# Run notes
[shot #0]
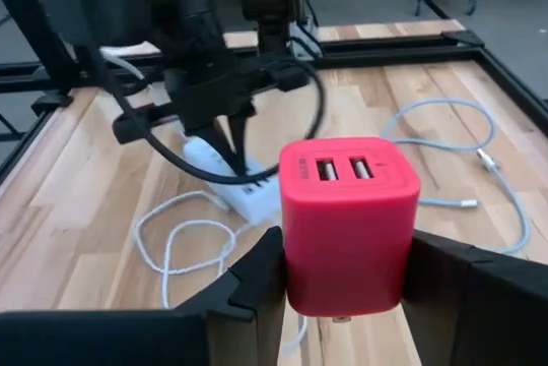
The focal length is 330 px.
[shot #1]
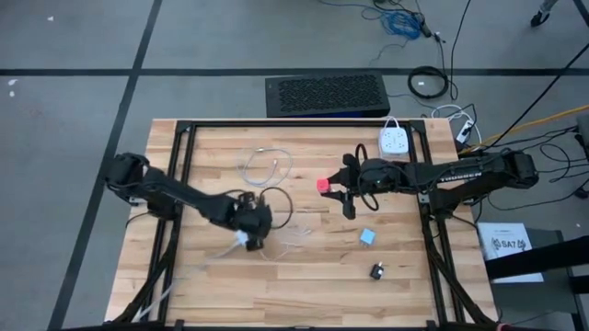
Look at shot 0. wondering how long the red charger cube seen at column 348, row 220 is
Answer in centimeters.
approximately 4.9 cm
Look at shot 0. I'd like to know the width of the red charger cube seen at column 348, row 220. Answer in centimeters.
approximately 3.2 cm
